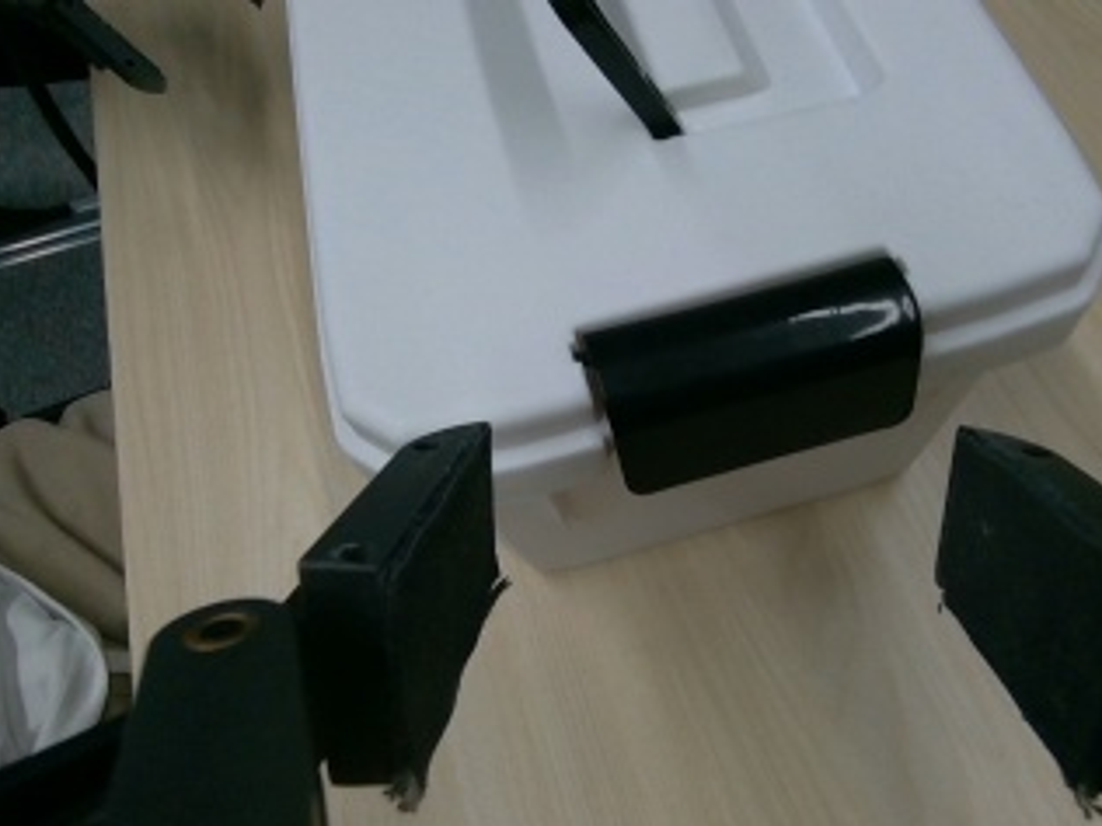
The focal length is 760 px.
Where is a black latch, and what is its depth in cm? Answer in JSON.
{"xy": [744, 378], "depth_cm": 15.4}
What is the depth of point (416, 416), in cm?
15.1
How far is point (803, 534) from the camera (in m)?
0.287
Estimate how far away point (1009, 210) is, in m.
0.163
